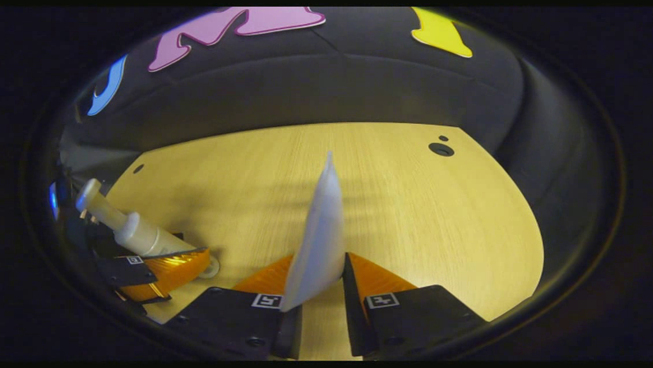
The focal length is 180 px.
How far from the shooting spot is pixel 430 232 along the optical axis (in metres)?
0.170

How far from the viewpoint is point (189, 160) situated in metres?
0.311

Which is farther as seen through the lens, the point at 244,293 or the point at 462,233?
the point at 462,233

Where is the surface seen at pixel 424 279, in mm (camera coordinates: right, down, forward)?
(104, 108, 131)

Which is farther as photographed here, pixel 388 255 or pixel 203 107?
pixel 203 107

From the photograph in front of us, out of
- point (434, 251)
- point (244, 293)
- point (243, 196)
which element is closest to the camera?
point (244, 293)

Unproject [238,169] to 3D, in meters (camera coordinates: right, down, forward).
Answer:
(-0.144, -0.029, 0.264)

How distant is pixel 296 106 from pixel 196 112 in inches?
10.22

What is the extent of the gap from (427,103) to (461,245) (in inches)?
14.09

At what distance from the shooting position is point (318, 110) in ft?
1.185

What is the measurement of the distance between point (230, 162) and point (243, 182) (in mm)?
80

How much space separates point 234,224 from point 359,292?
0.171 meters

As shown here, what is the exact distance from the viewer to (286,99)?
326mm

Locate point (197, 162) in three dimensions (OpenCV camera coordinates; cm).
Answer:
(-28.0, -6.2, 29.8)

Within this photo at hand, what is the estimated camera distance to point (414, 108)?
0.340 metres

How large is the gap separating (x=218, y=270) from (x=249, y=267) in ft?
0.138

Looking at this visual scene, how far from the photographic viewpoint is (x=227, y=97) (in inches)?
11.30

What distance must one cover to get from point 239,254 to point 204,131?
416 mm

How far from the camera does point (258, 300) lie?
6.2 centimetres

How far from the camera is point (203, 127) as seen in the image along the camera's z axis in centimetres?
35.6

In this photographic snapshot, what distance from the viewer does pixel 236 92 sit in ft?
0.925

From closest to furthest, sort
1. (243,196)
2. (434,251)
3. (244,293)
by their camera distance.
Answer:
(244,293) < (434,251) < (243,196)

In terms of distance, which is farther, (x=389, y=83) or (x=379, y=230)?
(x=389, y=83)
